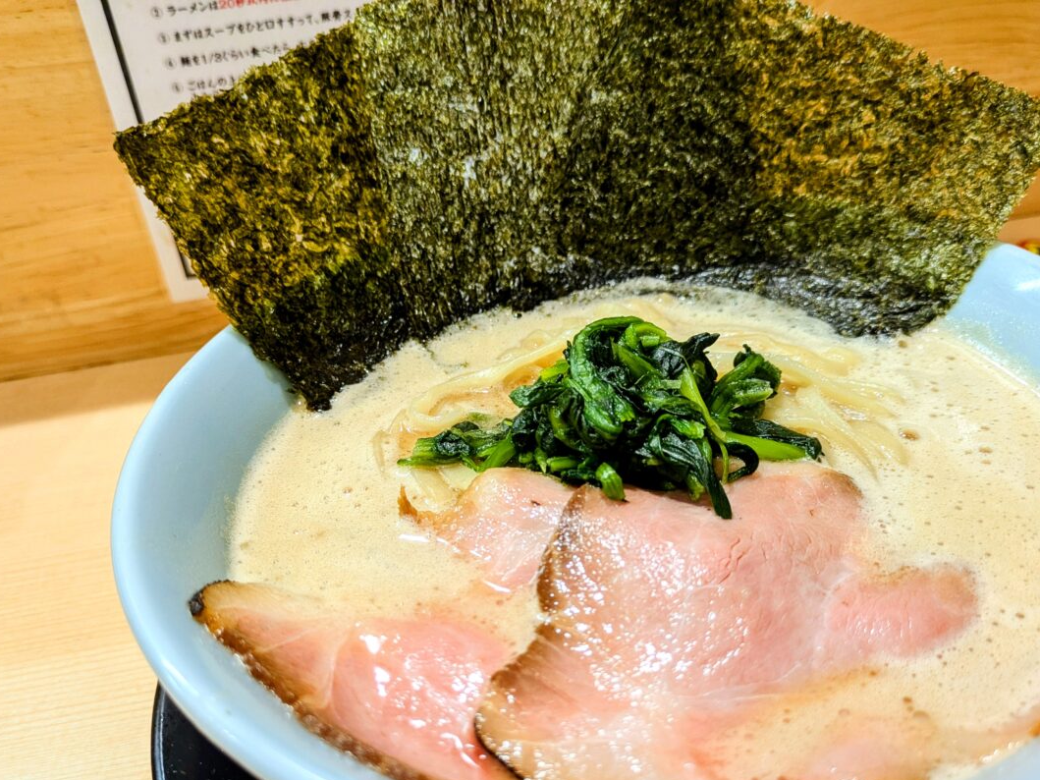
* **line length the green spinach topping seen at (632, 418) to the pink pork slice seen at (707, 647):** 54 millimeters
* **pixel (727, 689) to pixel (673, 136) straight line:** 147 millimeters
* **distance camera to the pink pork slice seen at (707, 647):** 218 millimeters
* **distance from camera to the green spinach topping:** 253 millimeters
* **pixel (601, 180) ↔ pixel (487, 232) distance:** 30 millimeters
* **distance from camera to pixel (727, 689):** 213 millimeters
